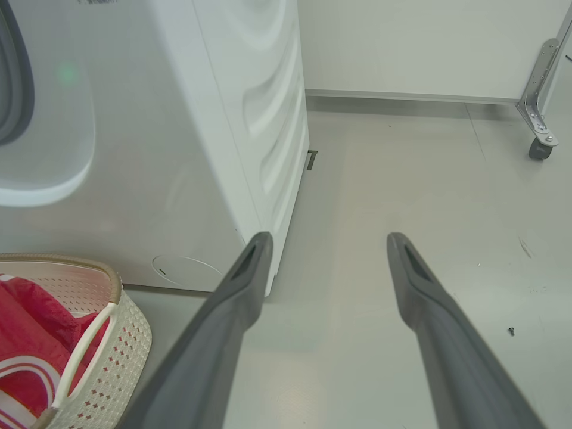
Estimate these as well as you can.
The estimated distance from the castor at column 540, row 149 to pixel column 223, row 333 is 90.3 cm.
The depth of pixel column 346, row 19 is 72.6 cm.
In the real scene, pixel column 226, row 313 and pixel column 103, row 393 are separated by 39.6 cm, point to point.
